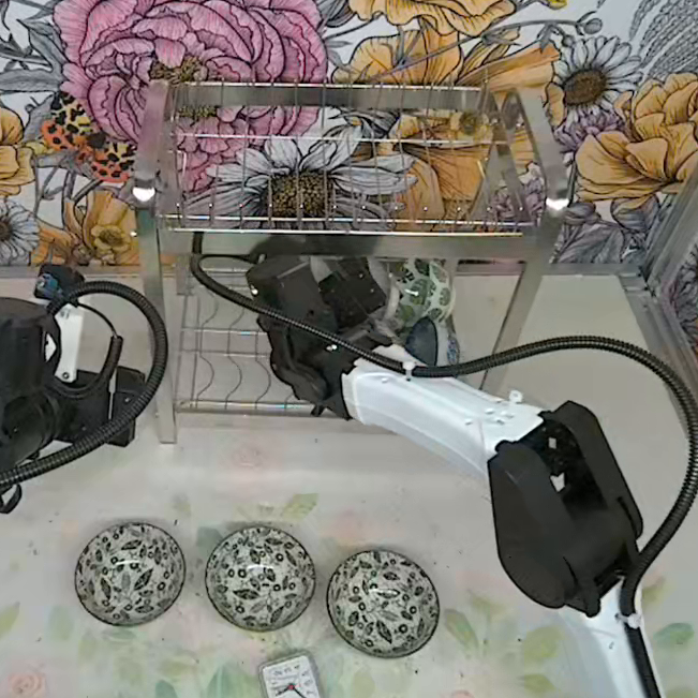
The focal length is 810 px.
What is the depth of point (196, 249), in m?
0.795
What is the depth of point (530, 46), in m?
1.001
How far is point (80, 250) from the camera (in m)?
1.241
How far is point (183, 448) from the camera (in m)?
1.036
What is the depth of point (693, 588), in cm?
92.8
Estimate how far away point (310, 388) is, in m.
0.749
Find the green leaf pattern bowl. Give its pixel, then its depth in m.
(417, 285), 1.141 m
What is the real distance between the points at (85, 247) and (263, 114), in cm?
34.9
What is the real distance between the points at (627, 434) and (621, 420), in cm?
2.2
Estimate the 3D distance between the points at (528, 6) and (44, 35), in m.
0.575
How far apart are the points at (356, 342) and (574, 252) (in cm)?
68.1
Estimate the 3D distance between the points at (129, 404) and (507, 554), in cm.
32.2
